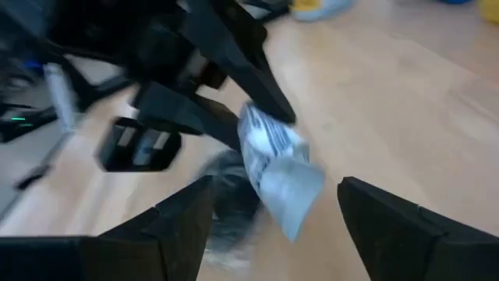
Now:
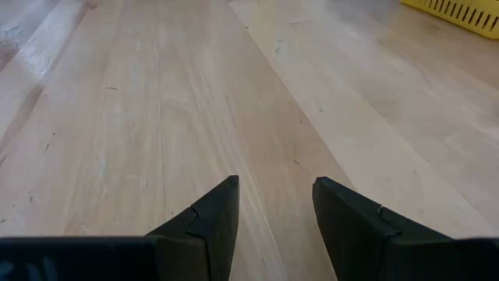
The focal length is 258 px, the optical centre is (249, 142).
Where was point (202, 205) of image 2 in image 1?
on the gripper
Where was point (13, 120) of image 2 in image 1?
hidden
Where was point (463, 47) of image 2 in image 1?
out of view
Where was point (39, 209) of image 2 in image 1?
out of view
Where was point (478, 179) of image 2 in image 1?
out of view
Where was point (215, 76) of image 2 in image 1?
hidden
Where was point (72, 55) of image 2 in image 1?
hidden
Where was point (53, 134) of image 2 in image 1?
hidden
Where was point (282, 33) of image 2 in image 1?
[332, 104]
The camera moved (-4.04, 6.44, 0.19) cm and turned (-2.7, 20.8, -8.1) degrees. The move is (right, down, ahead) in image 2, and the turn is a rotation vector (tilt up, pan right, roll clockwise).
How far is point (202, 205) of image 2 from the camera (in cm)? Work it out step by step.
Match in image 1: it moves with the camera, so can't triangulate
Estimated depth ≈ 7.7 cm
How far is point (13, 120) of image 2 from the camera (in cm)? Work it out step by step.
Match in image 1: hidden, so can't triangulate
Estimated depth ≈ 17.8 cm
